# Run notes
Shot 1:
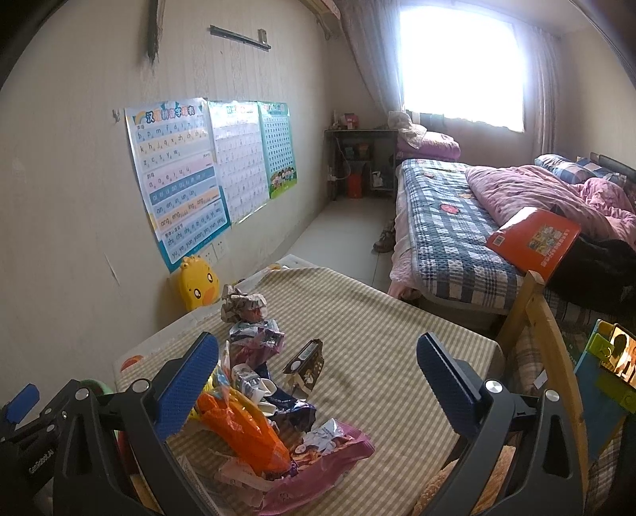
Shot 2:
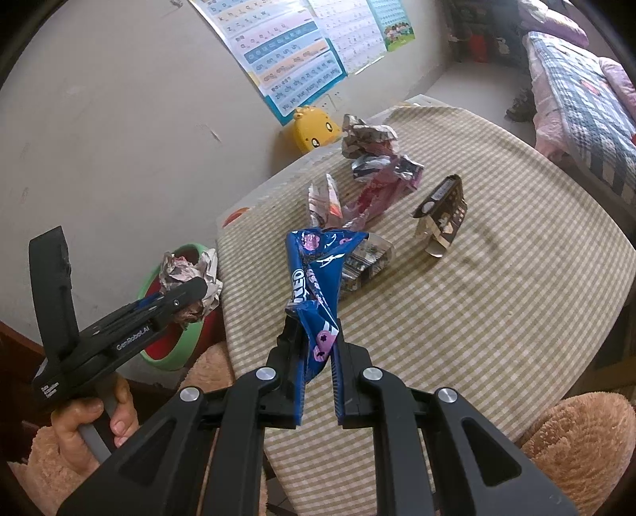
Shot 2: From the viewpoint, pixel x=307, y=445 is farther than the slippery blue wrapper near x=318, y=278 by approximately 9.4 centimeters.
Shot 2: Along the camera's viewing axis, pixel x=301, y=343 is 9.8 centimeters out.
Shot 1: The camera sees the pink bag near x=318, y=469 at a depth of 18.6 centimeters.
